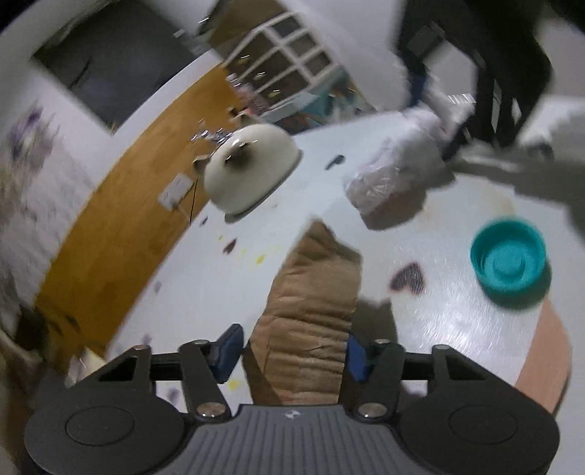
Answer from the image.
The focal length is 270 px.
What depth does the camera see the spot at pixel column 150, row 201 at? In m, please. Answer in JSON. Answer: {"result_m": 1.089}
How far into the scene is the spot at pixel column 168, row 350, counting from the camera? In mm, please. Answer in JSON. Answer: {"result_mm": 354}
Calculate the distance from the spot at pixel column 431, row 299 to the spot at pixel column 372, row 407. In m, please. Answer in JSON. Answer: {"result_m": 0.118}
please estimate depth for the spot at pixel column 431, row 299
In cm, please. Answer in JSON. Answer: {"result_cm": 15.7}
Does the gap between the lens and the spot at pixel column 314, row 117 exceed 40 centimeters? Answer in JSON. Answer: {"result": true}
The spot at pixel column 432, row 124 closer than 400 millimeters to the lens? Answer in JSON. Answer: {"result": true}
